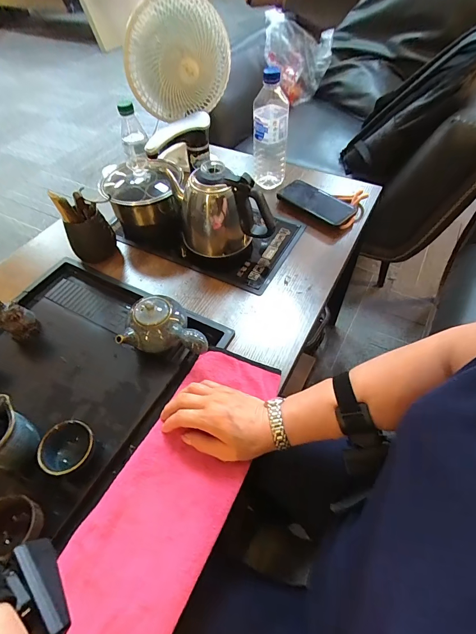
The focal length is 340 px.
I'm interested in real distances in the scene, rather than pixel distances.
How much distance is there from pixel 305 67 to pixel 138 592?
161.8cm

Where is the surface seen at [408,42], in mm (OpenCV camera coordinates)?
(662, -1065, 1302)

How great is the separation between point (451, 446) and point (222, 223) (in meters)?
0.526

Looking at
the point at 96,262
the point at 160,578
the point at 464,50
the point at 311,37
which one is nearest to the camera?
the point at 160,578

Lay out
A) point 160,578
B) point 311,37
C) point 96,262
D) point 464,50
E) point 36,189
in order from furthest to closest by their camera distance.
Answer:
point 36,189 → point 311,37 → point 464,50 → point 96,262 → point 160,578

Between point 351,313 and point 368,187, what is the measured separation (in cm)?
58.5

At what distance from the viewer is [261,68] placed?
1.162 metres

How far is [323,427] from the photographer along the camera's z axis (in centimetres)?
38.7

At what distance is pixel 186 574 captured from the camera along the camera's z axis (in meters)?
0.349

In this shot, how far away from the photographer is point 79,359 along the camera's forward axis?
0.533m

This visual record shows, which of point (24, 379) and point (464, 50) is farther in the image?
point (464, 50)

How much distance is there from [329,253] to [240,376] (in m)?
0.320

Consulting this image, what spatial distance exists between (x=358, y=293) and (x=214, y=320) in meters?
0.884

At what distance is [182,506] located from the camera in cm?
39.0

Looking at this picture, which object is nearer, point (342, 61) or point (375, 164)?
point (375, 164)

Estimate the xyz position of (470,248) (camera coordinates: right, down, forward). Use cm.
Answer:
(64.8, -19.0, 93.8)

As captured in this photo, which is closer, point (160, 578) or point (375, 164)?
point (160, 578)

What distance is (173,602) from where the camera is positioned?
0.335 metres

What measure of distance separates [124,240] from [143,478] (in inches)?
18.18

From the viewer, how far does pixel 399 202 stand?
95.1cm

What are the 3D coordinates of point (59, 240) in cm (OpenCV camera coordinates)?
(-37.2, -15.8, 69.9)

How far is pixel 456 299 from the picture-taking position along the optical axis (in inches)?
34.81

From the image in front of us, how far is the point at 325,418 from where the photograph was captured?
384 millimetres
